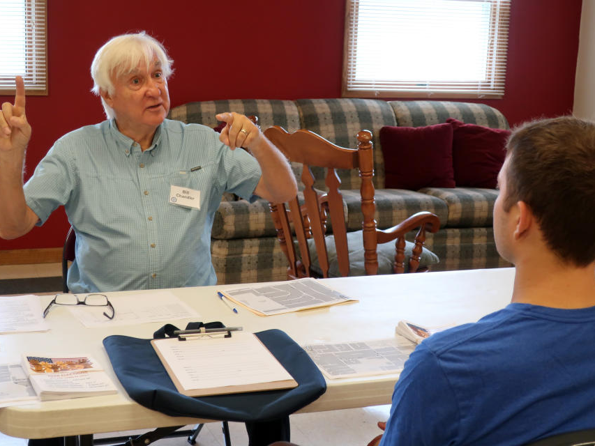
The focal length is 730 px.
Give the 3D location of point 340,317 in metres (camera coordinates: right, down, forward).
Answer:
(0.09, 0.21, 1.60)

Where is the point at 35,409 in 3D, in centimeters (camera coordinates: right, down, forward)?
(-39, 28, 108)

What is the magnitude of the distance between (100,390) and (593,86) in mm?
5420

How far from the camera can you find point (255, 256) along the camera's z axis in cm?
406

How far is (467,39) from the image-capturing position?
5604mm

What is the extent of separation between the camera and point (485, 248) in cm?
449

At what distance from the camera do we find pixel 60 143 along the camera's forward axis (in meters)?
2.10

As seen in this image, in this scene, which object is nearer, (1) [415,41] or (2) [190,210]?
(2) [190,210]

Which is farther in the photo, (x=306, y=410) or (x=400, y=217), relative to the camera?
(x=400, y=217)

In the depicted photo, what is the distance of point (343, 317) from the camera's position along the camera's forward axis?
5.25ft

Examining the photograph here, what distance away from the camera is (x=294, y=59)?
5211mm

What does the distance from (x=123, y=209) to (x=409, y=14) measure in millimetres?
3935

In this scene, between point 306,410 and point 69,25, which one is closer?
point 306,410

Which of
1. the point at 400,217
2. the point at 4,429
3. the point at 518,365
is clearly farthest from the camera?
the point at 400,217

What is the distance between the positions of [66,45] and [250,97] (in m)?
1.27

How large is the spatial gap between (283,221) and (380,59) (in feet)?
9.71

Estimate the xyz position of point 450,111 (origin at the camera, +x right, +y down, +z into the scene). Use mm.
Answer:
(1094, -798, 5220)

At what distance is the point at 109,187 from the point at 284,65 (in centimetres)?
330

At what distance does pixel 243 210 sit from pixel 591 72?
331 cm

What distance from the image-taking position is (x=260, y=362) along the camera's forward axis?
127cm

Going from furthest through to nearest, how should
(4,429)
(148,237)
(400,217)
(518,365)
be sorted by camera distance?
(400,217) > (148,237) > (4,429) > (518,365)

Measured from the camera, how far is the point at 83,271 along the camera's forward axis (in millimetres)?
2116

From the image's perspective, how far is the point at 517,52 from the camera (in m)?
5.73
